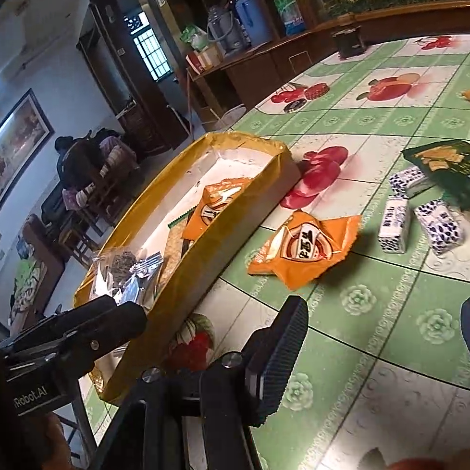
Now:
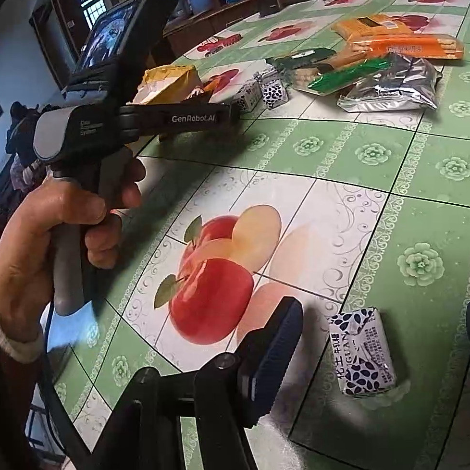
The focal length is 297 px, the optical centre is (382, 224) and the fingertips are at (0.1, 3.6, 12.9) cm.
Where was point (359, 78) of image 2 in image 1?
out of view
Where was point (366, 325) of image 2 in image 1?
out of view
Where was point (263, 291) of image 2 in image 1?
out of view
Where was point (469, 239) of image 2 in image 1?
out of view
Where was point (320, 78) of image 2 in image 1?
out of view
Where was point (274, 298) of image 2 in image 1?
out of view
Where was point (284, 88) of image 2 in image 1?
[457, 222]
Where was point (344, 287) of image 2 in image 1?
out of view
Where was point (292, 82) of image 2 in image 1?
[467, 213]
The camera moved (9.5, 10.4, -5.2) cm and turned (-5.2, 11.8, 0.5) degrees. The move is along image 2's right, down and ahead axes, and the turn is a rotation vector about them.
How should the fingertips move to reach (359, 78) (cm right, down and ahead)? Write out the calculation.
Same point in image 1: out of view, so can't triangulate
Estimated depth ≈ 18.7 cm
Right of the camera ≈ -1.6 cm
Down from the camera ≈ -10.1 cm
Offset = (right, down, depth) - fingertips = (-1.6, -10.1, 18.7) - (0.1, 3.6, 12.9) = (-1.7, -13.7, 5.8) cm
Between the fingers? no
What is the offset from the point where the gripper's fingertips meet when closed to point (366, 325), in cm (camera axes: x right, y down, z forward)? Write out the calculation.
Same point in image 1: out of view, so can't triangulate
Estimated depth ≈ 11.0 cm
Right of the camera ≈ -0.6 cm
Down from the camera ≈ 3.9 cm
Offset = (right, down, depth) - fingertips = (-0.6, 3.9, 11.0) - (0.1, 3.6, 12.9) = (-0.7, 0.3, -1.9) cm
Between the fingers? yes
